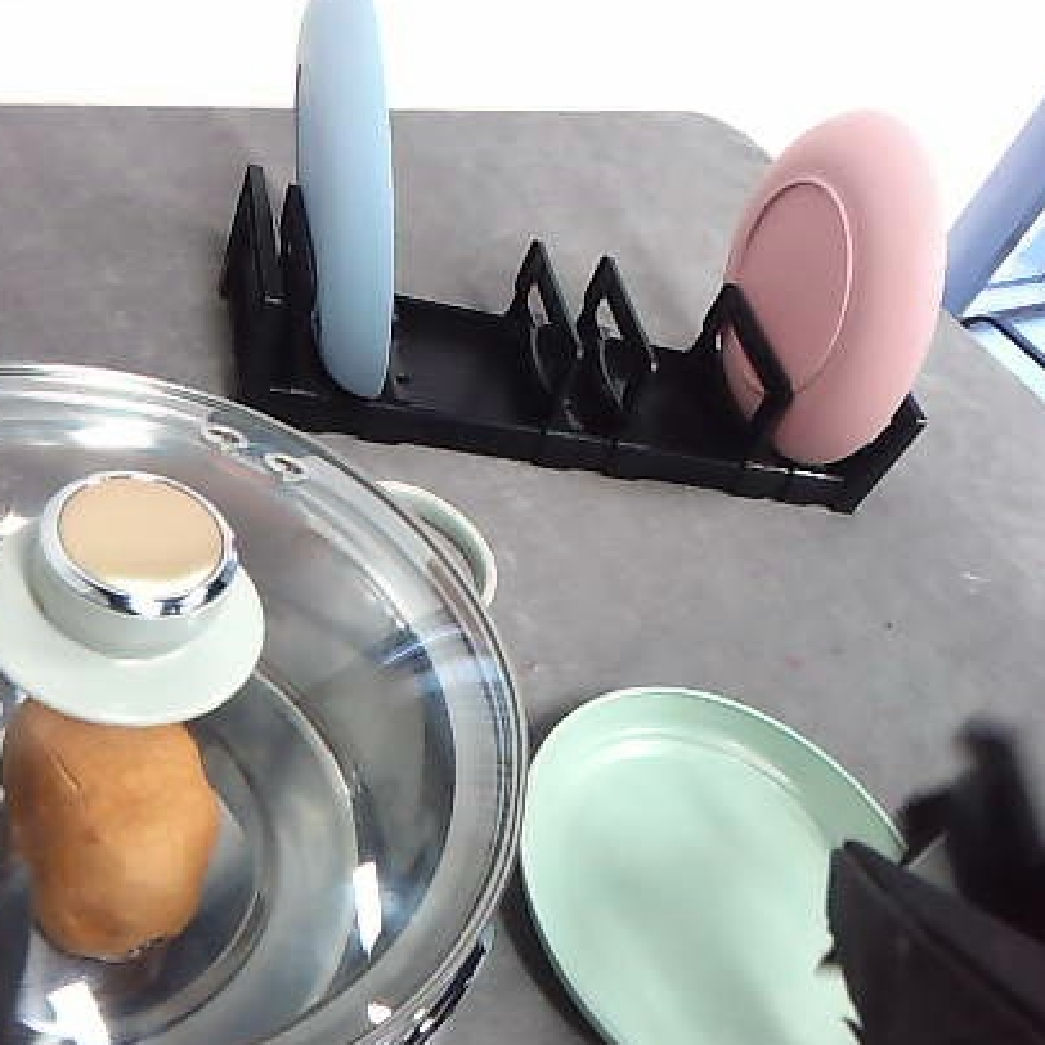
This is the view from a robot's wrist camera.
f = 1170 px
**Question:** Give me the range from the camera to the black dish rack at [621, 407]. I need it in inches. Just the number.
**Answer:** 26.9

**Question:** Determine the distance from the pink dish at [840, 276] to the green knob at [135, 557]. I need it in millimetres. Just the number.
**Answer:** 497

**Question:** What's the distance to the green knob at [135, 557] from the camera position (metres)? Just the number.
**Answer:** 0.277

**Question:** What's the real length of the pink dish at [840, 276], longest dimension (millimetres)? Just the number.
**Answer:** 173

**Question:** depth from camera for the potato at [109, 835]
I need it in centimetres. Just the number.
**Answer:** 33.3

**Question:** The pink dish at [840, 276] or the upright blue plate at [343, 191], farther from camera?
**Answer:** pink dish

